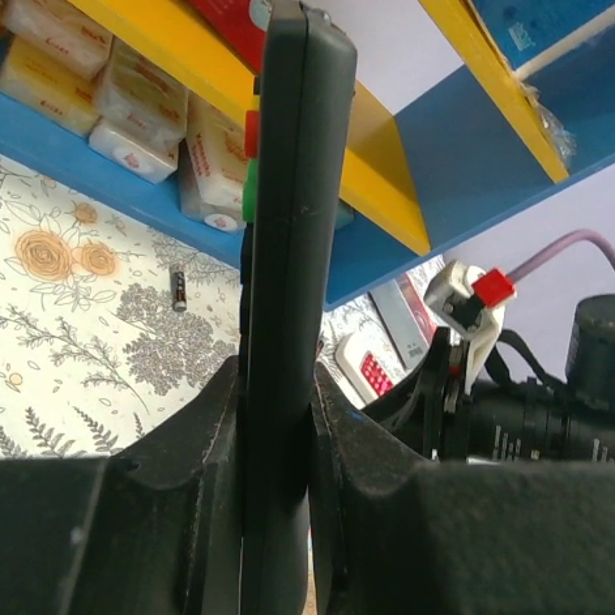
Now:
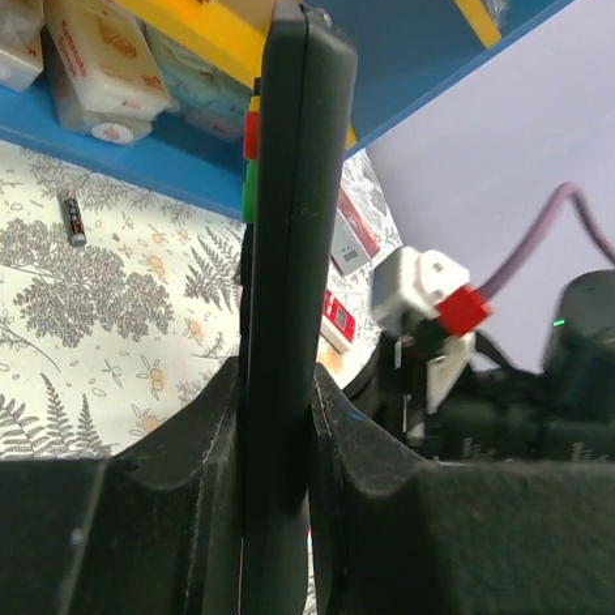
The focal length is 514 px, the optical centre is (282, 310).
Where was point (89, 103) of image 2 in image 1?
[207, 197]
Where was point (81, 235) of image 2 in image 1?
[183, 303]
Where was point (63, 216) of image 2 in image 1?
[171, 285]
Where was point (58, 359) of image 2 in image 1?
[148, 403]
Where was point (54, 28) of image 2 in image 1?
[190, 138]
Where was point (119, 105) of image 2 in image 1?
[231, 201]
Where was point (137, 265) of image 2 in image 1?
[223, 334]
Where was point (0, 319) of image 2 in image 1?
[111, 362]
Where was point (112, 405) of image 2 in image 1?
hidden
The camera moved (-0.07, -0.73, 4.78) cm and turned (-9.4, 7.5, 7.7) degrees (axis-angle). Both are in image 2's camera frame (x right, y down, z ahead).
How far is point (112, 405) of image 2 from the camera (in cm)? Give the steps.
Same point in image 1: hidden, so can't triangulate
Estimated depth ≈ 32.4 cm
